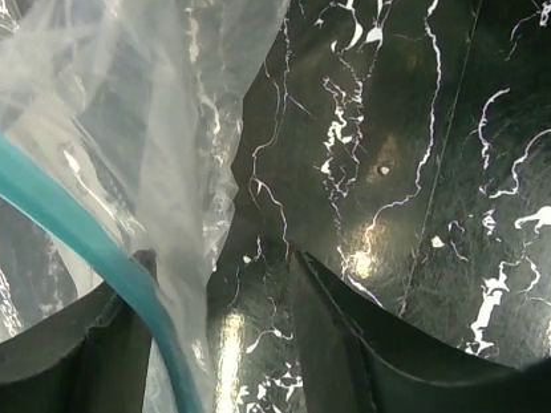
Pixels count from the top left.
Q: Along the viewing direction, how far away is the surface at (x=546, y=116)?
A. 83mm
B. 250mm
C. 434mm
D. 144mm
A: B.
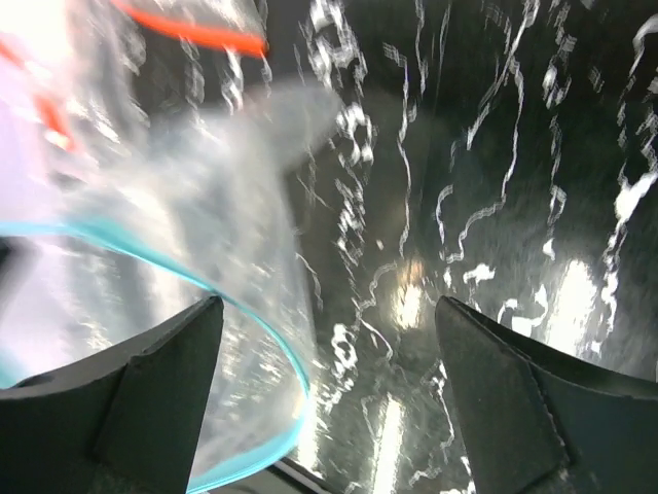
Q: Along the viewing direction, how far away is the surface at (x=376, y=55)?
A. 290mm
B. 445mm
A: A.
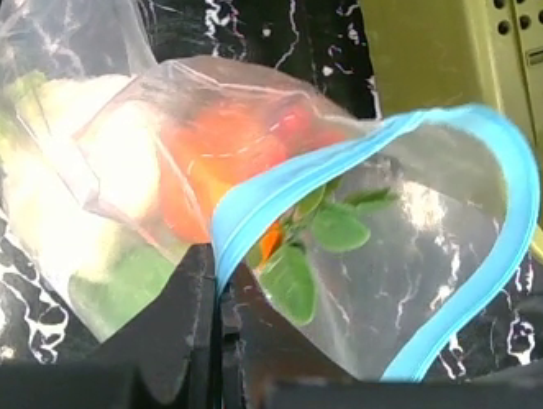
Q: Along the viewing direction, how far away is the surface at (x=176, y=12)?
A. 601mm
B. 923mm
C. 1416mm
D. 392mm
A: D.
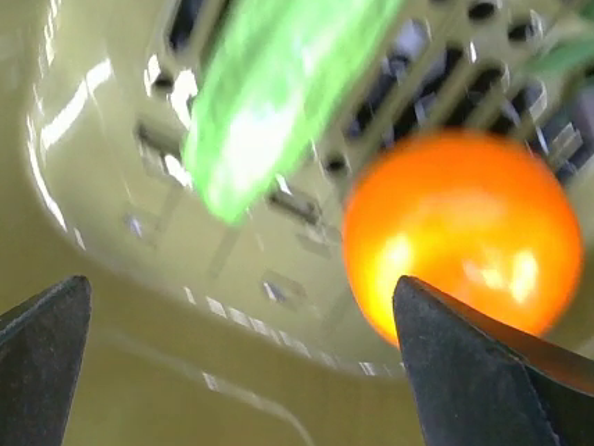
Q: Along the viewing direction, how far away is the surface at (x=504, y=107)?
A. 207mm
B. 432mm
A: A.
